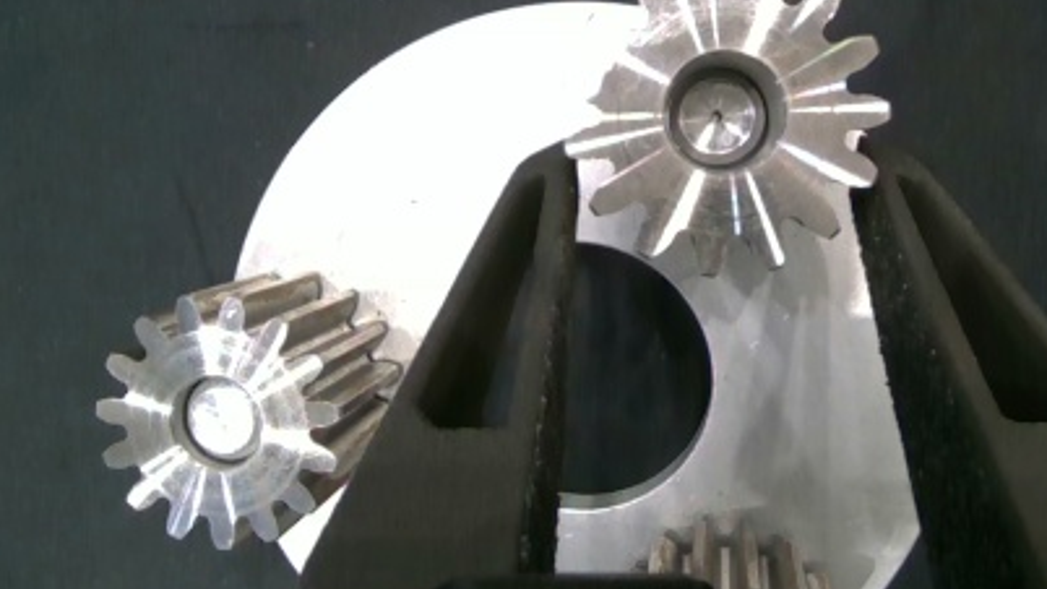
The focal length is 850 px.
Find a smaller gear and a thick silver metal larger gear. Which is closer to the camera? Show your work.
Smaller gear: pixel (248, 413), depth ≈ 13.8 cm
Thick silver metal larger gear: pixel (730, 105), depth ≈ 10.6 cm
Depths: 10.6 < 13.8
Closer: thick silver metal larger gear
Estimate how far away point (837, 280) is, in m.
0.148
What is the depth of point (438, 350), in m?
0.083
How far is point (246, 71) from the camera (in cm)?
16.5
